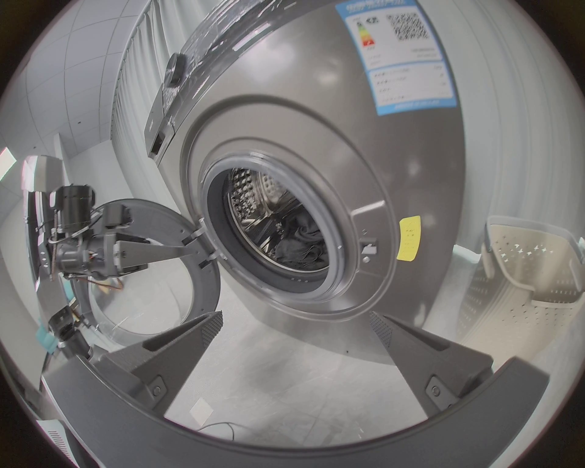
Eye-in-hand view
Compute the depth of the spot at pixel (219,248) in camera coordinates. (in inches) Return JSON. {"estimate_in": 16}
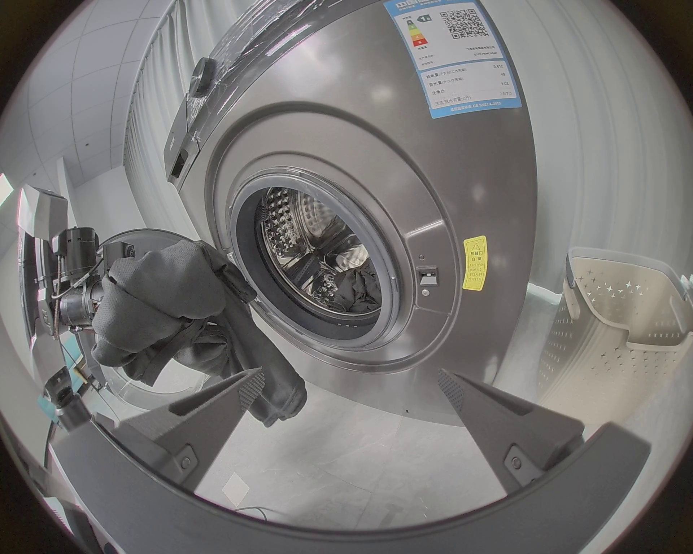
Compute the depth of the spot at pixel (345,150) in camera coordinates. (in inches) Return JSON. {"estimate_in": 6}
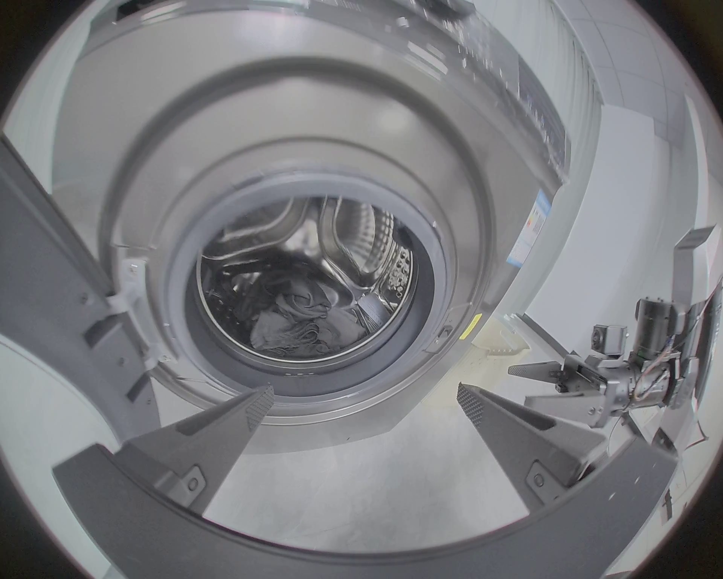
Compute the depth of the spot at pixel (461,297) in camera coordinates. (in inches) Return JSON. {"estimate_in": 10}
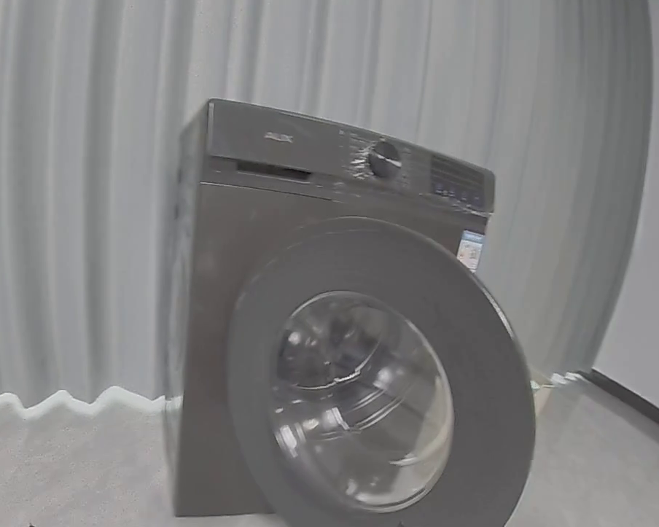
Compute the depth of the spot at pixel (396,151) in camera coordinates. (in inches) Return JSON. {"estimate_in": 26}
